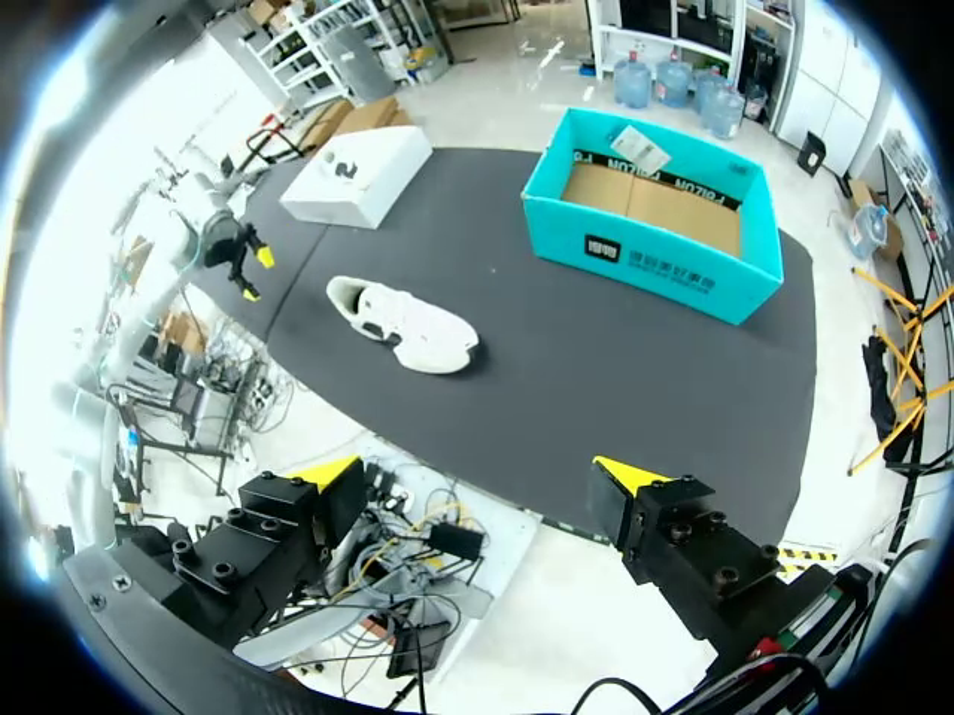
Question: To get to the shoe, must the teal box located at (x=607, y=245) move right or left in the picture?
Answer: left

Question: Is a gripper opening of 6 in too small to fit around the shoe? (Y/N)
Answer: N

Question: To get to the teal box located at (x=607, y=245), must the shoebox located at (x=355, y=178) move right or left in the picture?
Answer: right

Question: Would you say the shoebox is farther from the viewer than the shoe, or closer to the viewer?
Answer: farther

